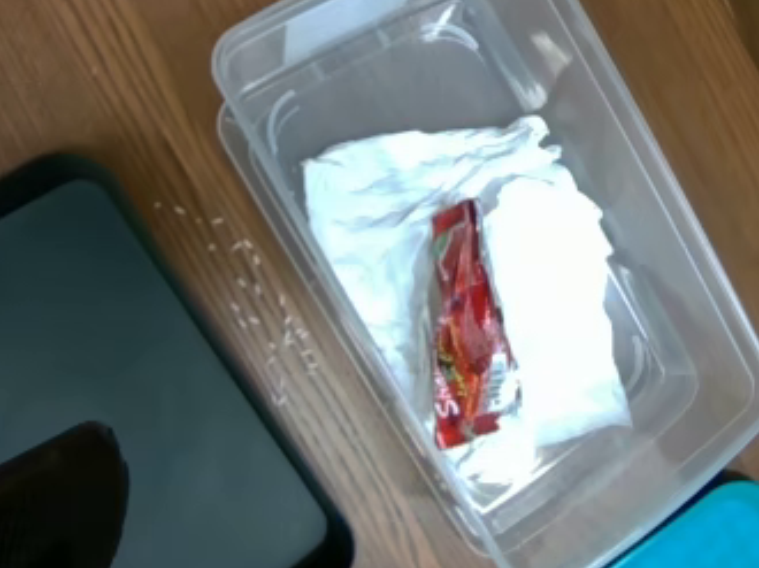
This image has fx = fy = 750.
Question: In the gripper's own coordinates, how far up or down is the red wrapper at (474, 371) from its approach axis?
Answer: down 0.19 m

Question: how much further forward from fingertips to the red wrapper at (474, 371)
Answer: 0.26 m

